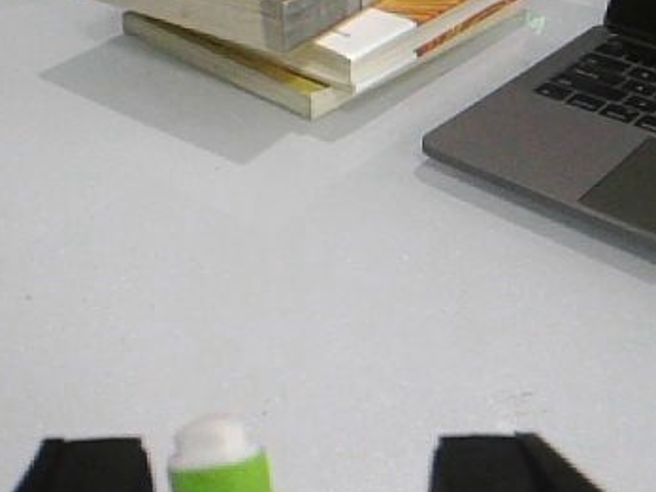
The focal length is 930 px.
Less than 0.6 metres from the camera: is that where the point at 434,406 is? Yes.
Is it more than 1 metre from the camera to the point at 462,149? No.
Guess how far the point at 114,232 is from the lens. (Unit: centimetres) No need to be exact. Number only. 40
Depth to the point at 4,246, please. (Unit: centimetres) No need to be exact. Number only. 39
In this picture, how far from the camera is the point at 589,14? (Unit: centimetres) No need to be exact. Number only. 64
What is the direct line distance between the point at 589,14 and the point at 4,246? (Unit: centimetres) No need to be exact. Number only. 43
